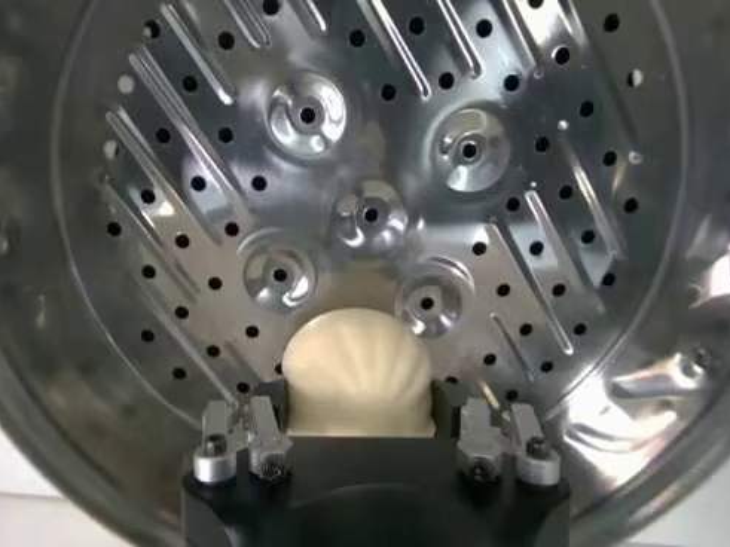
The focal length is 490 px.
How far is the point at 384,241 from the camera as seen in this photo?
0.230 m

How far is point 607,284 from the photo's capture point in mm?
244

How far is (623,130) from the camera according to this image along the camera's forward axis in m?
0.224

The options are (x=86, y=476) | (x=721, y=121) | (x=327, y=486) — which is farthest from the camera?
(x=721, y=121)

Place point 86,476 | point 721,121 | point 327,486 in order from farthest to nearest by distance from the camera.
point 721,121, point 86,476, point 327,486

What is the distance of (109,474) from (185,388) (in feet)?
0.207

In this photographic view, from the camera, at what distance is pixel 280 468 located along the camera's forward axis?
14.3cm

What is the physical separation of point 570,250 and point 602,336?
0.048 m

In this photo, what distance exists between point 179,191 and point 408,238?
10.6 centimetres

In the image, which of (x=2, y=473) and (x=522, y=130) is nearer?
(x=522, y=130)

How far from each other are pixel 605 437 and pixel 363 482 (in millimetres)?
132

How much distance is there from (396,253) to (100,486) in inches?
6.06

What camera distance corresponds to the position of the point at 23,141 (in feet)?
0.587

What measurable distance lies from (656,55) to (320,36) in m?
0.141

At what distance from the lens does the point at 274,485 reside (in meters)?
0.138

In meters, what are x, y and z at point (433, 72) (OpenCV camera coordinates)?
(0.028, -0.085, 0.211)

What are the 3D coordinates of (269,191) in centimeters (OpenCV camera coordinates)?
(-4.3, -3.7, 22.0)

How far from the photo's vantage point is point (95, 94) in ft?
0.654

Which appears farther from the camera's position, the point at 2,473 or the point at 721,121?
the point at 2,473

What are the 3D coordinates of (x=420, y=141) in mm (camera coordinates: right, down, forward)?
(24, -58, 219)

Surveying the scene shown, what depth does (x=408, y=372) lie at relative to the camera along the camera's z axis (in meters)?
0.224

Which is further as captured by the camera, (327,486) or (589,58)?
(589,58)

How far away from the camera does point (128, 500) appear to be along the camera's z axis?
18.7 cm
